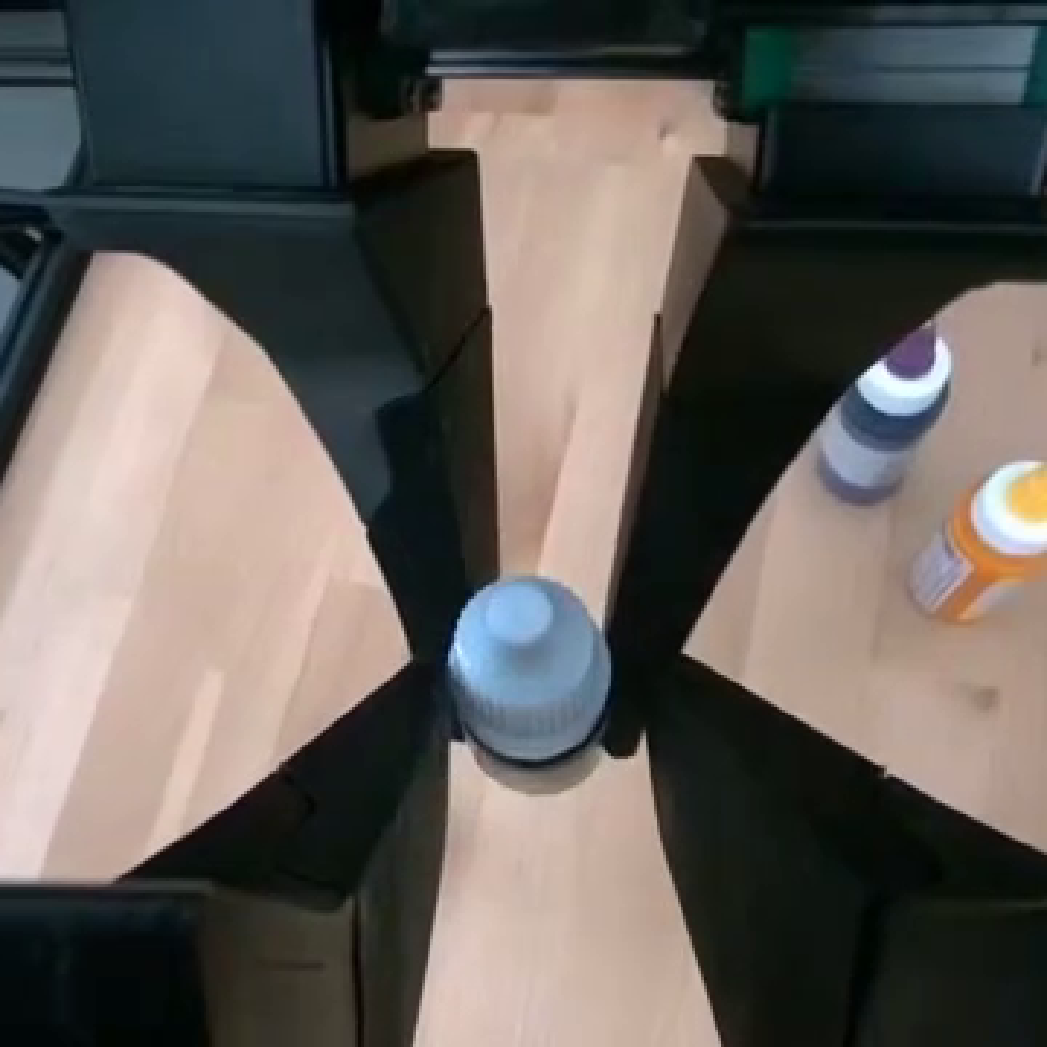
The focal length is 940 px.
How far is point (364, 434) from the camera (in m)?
0.102
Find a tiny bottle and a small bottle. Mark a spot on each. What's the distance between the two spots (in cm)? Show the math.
Tiny bottle: pixel (527, 658), depth ≈ 9.6 cm
Small bottle: pixel (984, 554), depth ≈ 30.1 cm
Difference in the image plane ≈ 15.9 cm
Depth difference = 30.1 - 9.6 = 20.5 cm
Distance = √(difference in the image plane² + depth difference²) = √(15.9² + 20.5²) = 25.9 cm
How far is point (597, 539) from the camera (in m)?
0.411
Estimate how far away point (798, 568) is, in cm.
38.8
